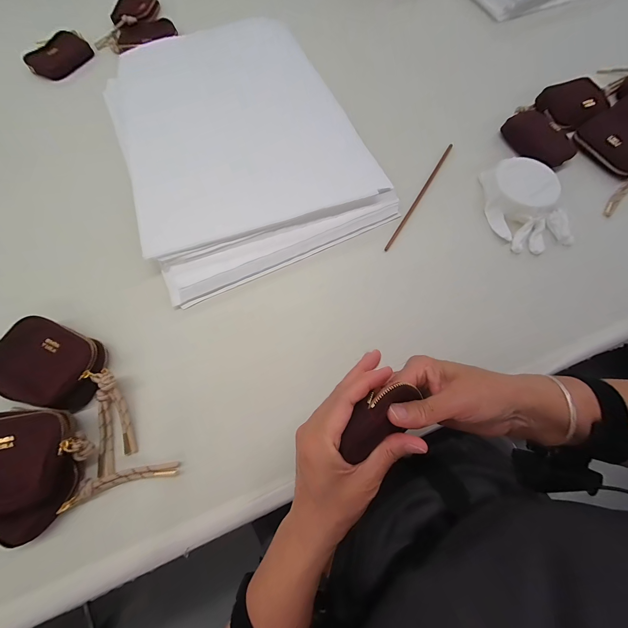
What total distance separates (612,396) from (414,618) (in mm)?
238

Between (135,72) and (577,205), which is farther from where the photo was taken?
(135,72)

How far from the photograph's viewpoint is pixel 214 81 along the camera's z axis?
53.2 cm

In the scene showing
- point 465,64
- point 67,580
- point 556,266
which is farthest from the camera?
point 465,64

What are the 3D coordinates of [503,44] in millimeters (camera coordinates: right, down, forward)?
(483, -688, 682)

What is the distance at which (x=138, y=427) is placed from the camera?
0.324m

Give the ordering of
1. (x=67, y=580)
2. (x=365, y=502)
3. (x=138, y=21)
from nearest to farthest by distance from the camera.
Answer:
(x=365, y=502), (x=67, y=580), (x=138, y=21)

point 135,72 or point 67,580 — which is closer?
point 67,580

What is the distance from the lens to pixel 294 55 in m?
0.522

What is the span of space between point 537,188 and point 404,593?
21.52 inches

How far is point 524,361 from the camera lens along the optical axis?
43.8cm

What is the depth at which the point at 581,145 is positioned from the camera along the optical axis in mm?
475

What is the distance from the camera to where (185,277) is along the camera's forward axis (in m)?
0.364

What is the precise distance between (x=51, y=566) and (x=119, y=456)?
11.1cm

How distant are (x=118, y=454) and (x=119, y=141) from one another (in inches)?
20.30

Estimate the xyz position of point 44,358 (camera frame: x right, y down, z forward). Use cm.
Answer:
(-32.4, 5.3, 32.1)

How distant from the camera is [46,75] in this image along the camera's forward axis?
53.8cm

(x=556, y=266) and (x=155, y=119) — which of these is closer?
(x=556, y=266)

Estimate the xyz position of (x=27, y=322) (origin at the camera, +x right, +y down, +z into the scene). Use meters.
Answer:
(-0.359, 0.010, 0.335)

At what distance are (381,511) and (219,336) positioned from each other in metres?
0.342

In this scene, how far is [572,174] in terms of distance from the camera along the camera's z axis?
0.467 metres

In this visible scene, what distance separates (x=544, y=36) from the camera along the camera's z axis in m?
0.669

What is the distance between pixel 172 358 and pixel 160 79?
0.545 metres
